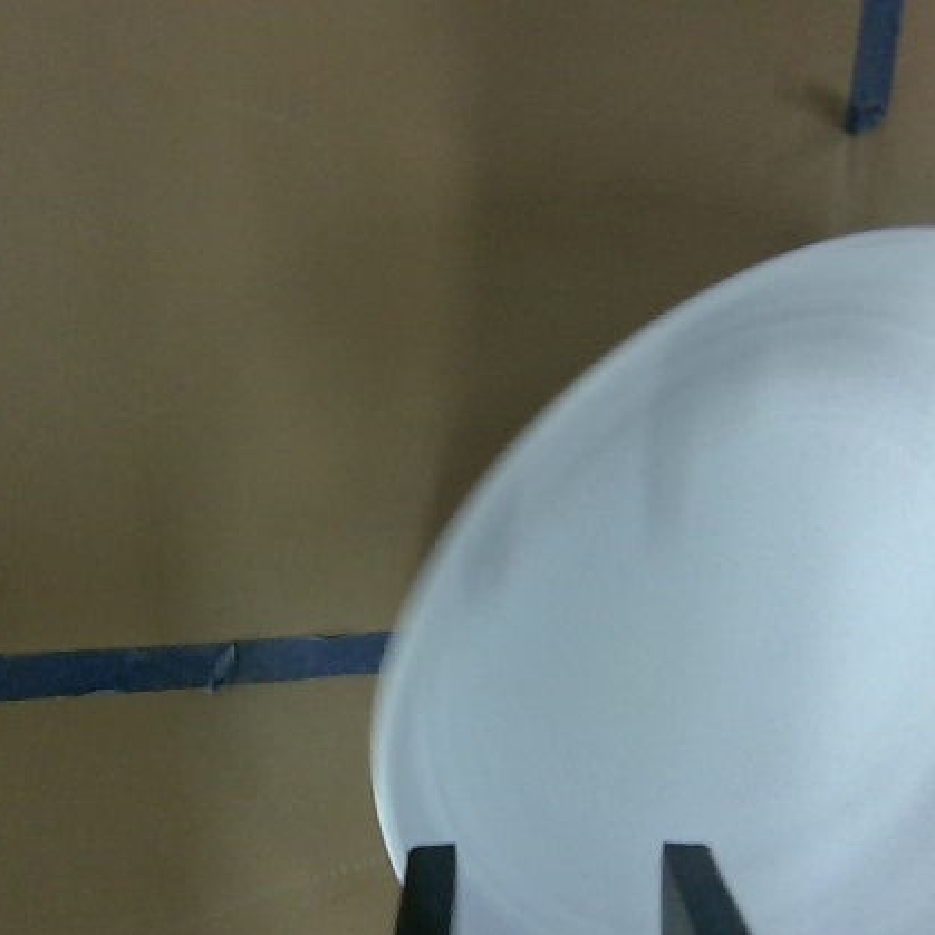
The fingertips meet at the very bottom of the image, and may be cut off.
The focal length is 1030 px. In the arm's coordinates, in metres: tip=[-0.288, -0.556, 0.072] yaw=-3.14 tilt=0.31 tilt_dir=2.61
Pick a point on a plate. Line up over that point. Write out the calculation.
Plate: at (811, 596)
Spot straight below the gripper: (448, 723)
Gap right in the picture ~ 0.091 m
Gap up in the picture ~ 0.018 m
Picture right, in the arm's axes = (cos(yaw), sin(yaw)) = (cos(-3.14), sin(-3.14)) = (-1.000, -0.002)
Picture up, in the arm's axes = (-sin(yaw), cos(yaw)) = (0.002, -1.000)
Move = gap right * picture right + gap up * picture up = 0.091 * (-1.000, -0.002) + 0.018 * (0.002, -1.000) = (-0.091, -0.018) m
Target = tip + move = (-0.288, -0.556) + (-0.091, -0.018) = (-0.379, -0.574) m
Distance to move = sqrt((-0.091)**2 + (-0.018)**2) = 0.093 m
Lined up to begin with (within 0.02 m)? 0.093 >= 0.02, so no
